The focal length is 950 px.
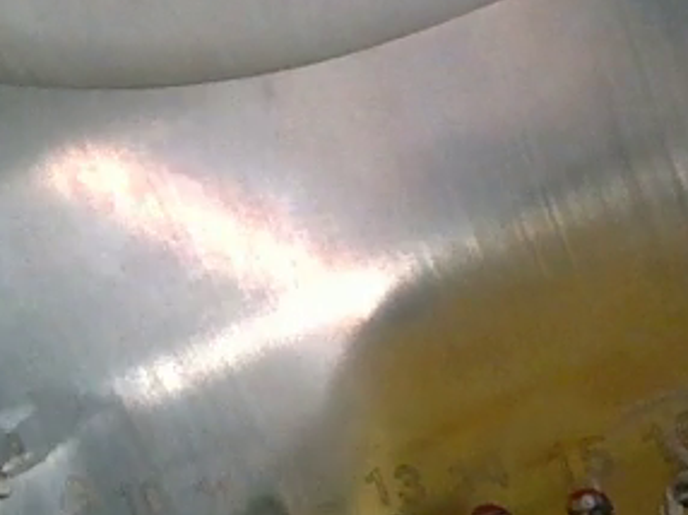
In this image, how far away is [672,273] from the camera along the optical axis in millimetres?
79

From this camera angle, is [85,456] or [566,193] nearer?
[566,193]

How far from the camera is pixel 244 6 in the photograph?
0.086 meters

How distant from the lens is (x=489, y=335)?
8.6 cm

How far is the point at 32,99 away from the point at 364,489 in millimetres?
50

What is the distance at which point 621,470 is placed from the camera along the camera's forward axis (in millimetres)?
86

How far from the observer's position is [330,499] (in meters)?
0.097

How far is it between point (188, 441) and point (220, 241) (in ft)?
0.074

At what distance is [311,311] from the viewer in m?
0.092

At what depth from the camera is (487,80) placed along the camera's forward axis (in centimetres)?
8.0

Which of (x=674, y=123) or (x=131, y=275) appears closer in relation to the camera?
(x=674, y=123)

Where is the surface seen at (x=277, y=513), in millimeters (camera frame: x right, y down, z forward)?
(-7, 27, 100)

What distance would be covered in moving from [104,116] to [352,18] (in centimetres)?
2.6

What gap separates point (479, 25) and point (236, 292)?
0.035m

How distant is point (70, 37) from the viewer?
0.092 m

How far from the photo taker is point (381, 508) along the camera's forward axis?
0.314 feet

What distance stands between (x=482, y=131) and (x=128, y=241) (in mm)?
37

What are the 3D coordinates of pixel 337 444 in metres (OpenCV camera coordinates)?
(0.000, 0.019, 0.095)

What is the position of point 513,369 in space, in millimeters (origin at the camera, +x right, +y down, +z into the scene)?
(16, 10, 86)
